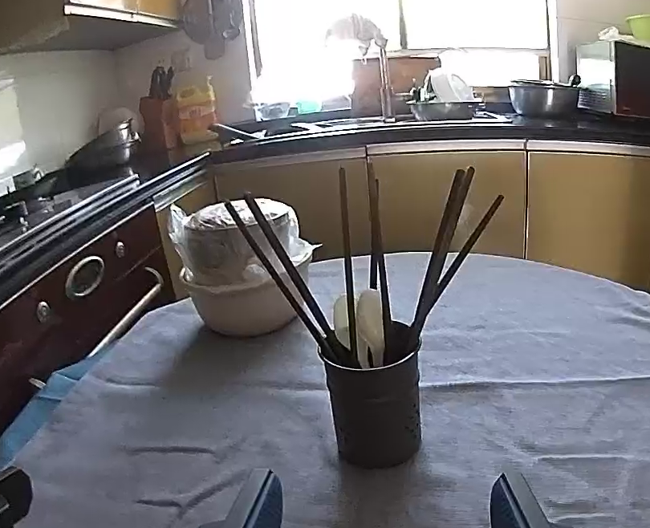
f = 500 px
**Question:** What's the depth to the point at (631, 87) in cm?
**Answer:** 123.7 centimeters

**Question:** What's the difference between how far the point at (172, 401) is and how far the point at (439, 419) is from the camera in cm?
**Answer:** 8.5 centimeters

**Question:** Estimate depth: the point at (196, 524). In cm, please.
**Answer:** 34.4 centimeters

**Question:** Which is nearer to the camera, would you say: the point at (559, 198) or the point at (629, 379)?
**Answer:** the point at (629, 379)

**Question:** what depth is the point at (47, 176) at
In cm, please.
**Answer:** 97.0 centimeters

